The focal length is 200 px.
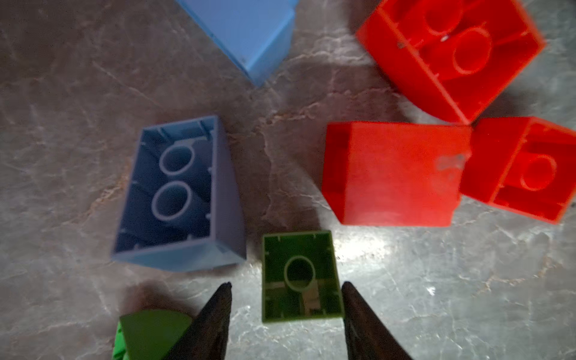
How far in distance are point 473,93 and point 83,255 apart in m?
0.181

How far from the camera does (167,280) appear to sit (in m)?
0.106

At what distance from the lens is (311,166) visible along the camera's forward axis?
95mm

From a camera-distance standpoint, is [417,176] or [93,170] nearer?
[417,176]

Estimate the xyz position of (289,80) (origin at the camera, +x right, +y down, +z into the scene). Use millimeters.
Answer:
(2, -39, 86)

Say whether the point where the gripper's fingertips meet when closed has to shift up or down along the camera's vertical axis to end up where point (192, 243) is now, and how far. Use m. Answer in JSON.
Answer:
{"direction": "up", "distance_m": 0.033}

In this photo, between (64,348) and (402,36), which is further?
(64,348)

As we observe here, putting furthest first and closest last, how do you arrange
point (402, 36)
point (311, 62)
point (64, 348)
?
point (64, 348) → point (311, 62) → point (402, 36)

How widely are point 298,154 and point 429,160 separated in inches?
1.95

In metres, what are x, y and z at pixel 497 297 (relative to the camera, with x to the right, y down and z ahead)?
(0.123, 0.064, 0.117)

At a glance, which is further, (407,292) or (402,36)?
(407,292)

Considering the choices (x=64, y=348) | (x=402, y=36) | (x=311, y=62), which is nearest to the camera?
(x=402, y=36)

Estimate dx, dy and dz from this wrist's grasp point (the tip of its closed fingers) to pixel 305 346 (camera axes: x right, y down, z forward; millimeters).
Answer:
(12, 42, 26)

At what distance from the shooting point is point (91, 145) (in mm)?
89

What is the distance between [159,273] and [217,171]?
72mm

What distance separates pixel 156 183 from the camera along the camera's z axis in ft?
0.255

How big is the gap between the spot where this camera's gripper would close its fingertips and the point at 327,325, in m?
0.044

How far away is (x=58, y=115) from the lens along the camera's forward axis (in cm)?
8.6

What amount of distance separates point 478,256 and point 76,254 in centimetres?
20.9

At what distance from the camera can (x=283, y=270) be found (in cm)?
8.8

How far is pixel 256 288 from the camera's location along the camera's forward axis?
0.109 m

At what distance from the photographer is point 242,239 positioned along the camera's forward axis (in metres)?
0.090

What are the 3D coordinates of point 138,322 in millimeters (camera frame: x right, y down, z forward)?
(-73, 66, 99)

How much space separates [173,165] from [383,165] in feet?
0.252

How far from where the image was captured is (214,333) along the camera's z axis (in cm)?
7.4

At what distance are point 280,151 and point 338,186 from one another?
0.103 ft

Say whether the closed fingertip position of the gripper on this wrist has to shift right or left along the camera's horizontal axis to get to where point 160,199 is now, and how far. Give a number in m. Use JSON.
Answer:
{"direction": "left", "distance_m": 0.042}
